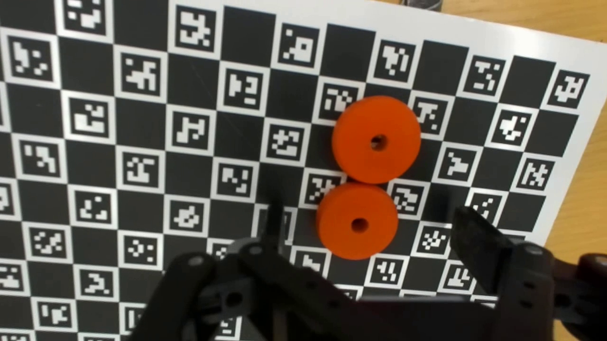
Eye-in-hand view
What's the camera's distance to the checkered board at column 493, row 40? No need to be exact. 14 cm
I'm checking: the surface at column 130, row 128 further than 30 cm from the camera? No
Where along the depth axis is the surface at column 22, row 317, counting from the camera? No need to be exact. 17 cm
